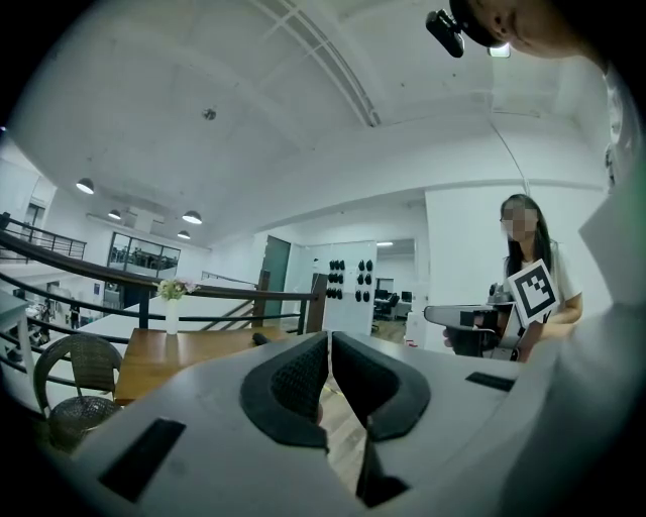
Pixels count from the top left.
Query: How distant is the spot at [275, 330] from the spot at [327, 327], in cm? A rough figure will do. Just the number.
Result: 297
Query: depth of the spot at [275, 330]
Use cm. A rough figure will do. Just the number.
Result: 111
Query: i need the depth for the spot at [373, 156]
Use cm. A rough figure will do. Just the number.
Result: 167
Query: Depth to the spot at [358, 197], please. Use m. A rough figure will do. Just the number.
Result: 1.69
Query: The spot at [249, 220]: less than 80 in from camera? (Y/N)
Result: N
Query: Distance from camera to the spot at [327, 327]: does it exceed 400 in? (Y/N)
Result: N
